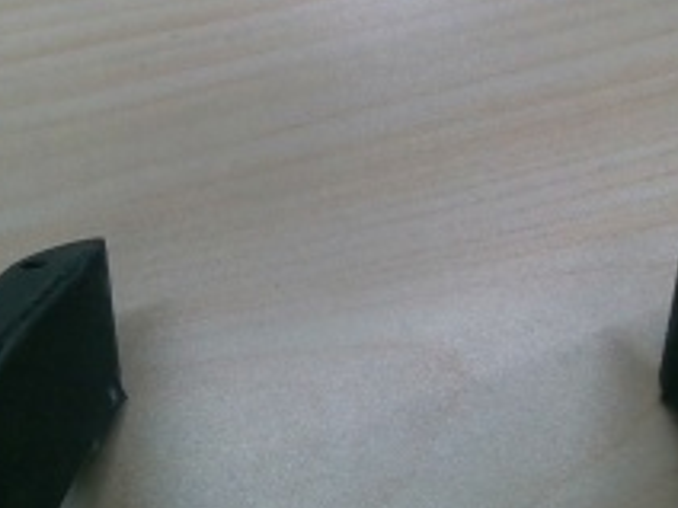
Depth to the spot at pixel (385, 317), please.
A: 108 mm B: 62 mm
A
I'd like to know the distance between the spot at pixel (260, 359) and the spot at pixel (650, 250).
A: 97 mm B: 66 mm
B
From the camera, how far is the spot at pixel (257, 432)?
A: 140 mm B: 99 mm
B
